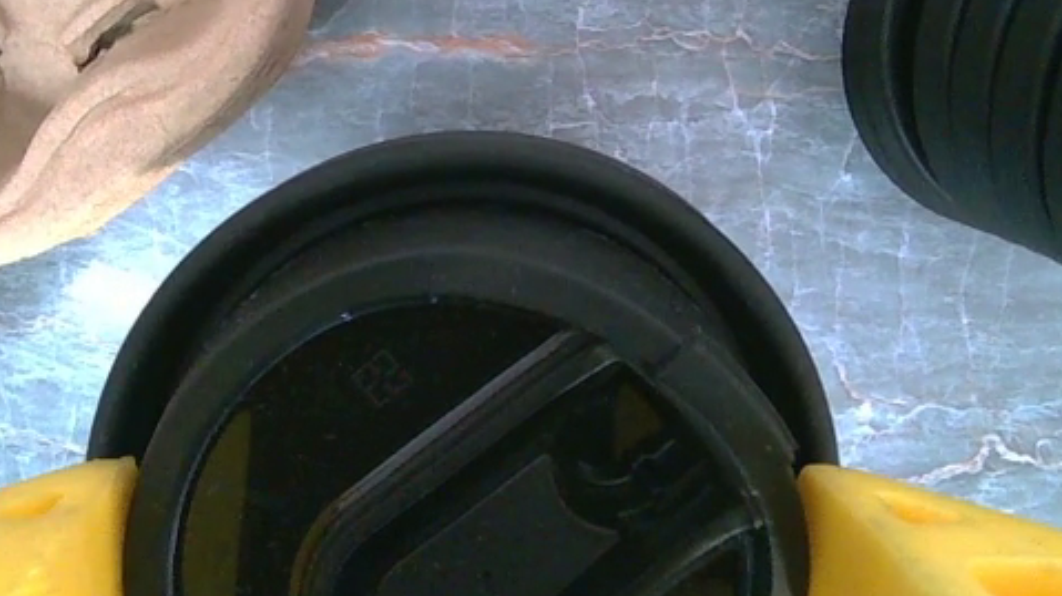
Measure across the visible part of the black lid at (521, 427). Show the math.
True size ≈ 8.2 cm
Endpoints: (96, 427), (830, 427)
Size in the image = 830 - 96 = 734 px
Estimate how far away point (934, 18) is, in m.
0.170
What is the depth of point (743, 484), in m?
0.082
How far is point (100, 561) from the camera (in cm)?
8.0
